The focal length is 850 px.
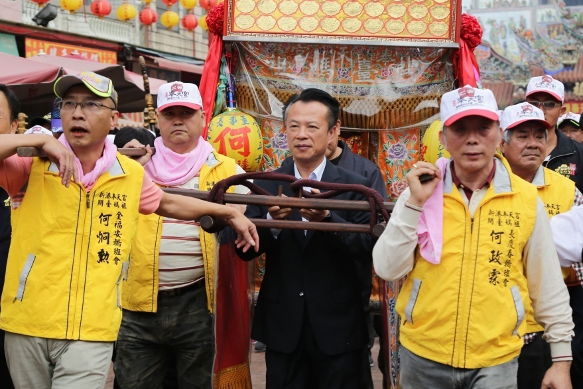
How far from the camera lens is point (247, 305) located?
482 cm

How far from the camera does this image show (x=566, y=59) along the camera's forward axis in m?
39.9

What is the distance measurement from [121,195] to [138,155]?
2.04 ft

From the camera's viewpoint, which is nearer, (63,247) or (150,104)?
(63,247)

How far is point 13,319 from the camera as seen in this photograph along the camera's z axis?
346cm

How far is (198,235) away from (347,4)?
115 inches

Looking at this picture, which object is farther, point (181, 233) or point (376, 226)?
point (181, 233)

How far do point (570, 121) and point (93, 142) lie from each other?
609 centimetres

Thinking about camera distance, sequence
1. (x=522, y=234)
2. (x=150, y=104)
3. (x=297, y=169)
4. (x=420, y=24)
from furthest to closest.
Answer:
(x=150, y=104) > (x=420, y=24) > (x=297, y=169) > (x=522, y=234)

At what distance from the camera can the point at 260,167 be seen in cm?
679

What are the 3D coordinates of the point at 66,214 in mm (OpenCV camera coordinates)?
(-917, 80, 3487)

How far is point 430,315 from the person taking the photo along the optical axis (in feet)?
10.7

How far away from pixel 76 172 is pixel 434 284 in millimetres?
1520

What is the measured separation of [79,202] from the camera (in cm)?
352

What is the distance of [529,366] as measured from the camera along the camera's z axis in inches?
153

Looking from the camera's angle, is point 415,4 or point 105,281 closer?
point 105,281

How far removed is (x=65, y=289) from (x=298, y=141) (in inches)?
56.9

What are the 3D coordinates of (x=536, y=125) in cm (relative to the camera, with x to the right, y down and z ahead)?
(133, -38, 461)

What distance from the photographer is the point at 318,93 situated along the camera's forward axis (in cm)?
446

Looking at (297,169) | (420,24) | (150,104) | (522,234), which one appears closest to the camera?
(522,234)

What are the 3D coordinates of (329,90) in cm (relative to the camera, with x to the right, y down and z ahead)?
(32, -86, 708)

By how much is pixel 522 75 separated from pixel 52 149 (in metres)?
41.0

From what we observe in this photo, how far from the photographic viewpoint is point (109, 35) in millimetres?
21111
